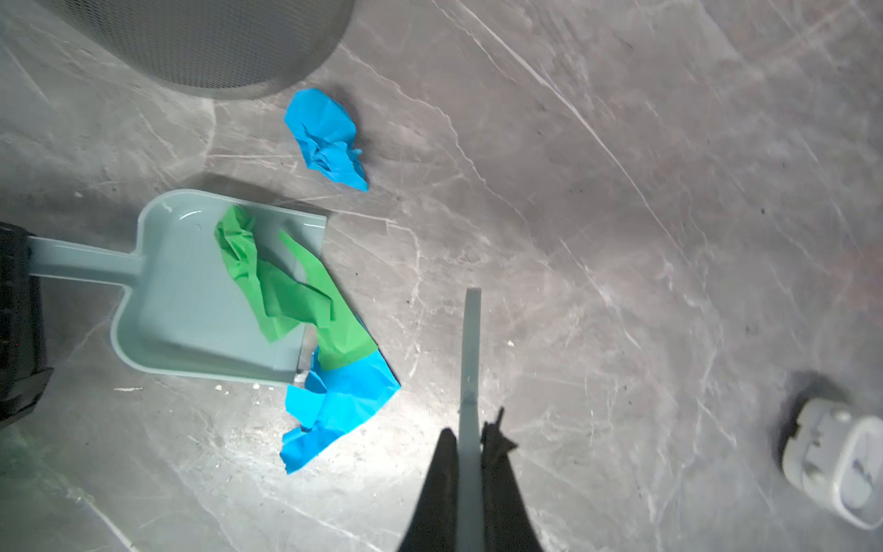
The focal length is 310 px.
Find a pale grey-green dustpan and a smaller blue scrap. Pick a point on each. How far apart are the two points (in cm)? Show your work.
Pale grey-green dustpan: pixel (185, 328), depth ≈ 24.1 cm
Smaller blue scrap: pixel (320, 123), depth ≈ 24.1 cm
Difference in the image plane ≈ 18.3 cm
Depth difference = 24.1 - 24.1 = 0.0 cm
Total distance = √(difference in the image plane² + depth difference²) = √(18.3² + 0.0²) = 18.3 cm
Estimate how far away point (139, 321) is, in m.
0.229
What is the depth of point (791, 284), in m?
0.330
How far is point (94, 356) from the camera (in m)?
0.231
